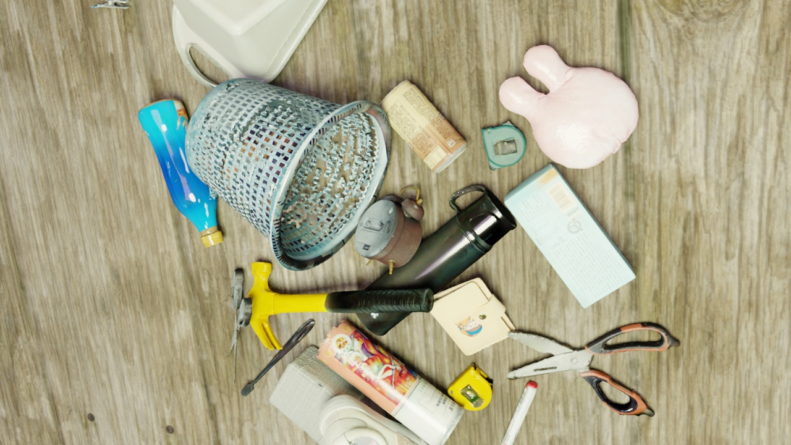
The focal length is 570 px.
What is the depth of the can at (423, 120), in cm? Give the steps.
Edge pixels: (389, 91), (453, 161)
Real span parallel to the image plane ≈ 12.2 cm
Span in the image = sqrt((453 - 389)^2 + (161 - 91)^2) = 95 px
Depth = focal length * real span / span in the image = 570 * 12.2 / 95 = 73.2 cm
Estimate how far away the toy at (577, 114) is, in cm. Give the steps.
Edge pixels: (523, 55), (629, 137)
Real span parallel to the image plane ≈ 16.1 cm
Span in the image = sqrt((629 - 523)^2 + (137 - 55)^2) = 134 px
Depth = focal length * real span / span in the image = 570 * 16.1 / 134 = 68.5 cm
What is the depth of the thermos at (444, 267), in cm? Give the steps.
Edge pixels: (360, 321), (498, 198)
Real span parallel to the image plane ≈ 25.1 cm
Span in the image = sqrt((498 - 360)^2 + (321 - 198)^2) = 185 px
Depth = focal length * real span / span in the image = 570 * 25.1 / 185 = 77.3 cm
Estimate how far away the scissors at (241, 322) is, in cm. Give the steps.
Edge pixels: (239, 267), (235, 380)
Real span parallel to the image plane ≈ 17.1 cm
Span in the image = sqrt((239 - 235)^2 + (380 - 267)^2) = 113 px
Depth = focal length * real span / span in the image = 570 * 17.1 / 113 = 86.3 cm
